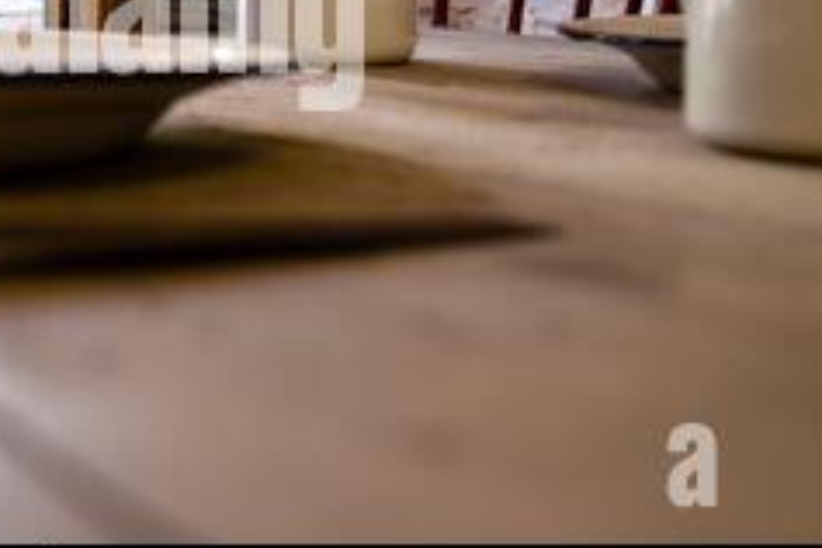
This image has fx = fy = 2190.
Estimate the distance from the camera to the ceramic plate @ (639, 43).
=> 1031 mm
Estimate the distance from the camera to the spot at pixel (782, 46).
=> 863 mm
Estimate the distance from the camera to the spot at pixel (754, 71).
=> 875 mm
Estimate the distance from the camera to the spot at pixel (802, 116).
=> 869 mm
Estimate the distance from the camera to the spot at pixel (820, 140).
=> 867 mm
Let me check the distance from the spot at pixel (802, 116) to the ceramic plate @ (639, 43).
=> 168 mm
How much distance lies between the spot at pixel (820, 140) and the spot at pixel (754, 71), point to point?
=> 37 mm
